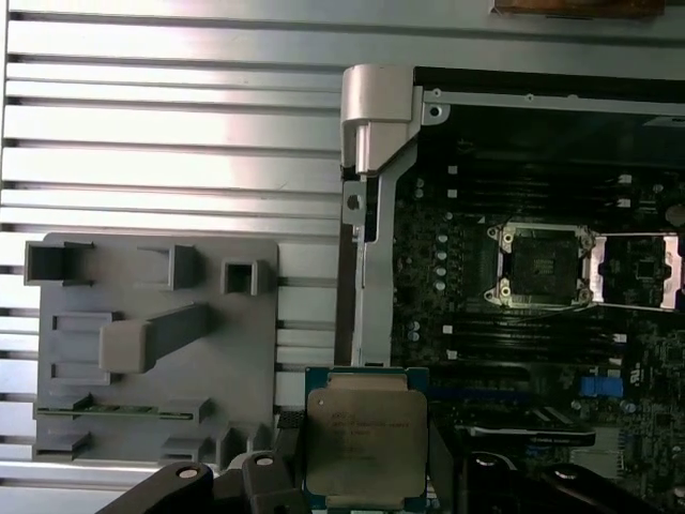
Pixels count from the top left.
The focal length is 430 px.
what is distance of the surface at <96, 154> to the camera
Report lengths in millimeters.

Approximately 397 millimeters.

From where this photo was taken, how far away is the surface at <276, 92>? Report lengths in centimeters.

Approximately 39.7 centimeters.

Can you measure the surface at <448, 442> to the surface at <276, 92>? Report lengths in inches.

Approximately 14.0 inches.

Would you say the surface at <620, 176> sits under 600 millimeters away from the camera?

Yes.

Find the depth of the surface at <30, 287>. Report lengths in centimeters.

Approximately 39.7 centimeters.

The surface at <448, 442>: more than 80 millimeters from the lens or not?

Yes.

